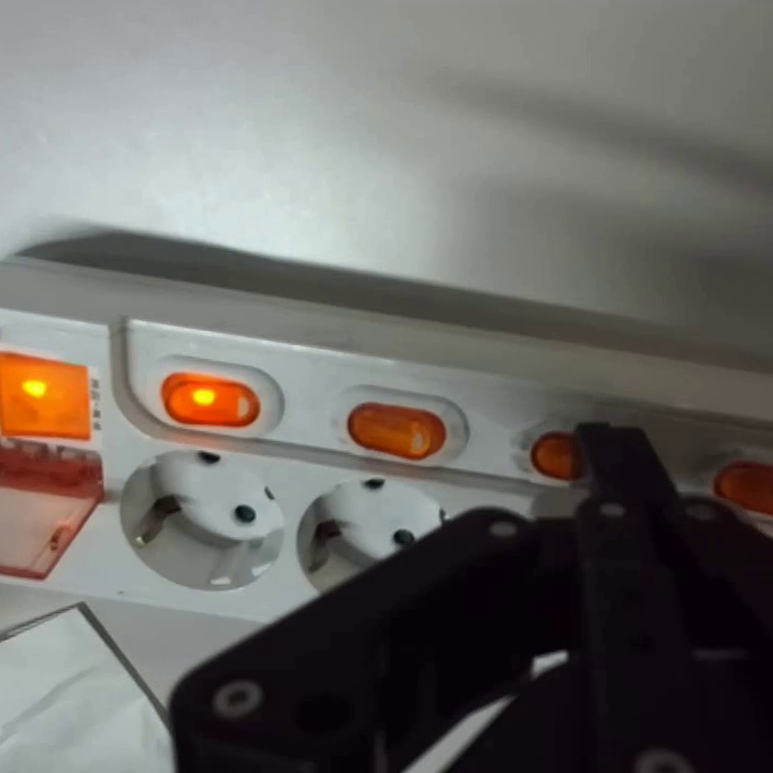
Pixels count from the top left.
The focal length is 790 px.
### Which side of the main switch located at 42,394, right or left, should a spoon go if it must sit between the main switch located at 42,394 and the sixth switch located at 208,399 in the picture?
right

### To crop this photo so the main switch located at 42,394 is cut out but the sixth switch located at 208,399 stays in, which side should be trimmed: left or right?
left

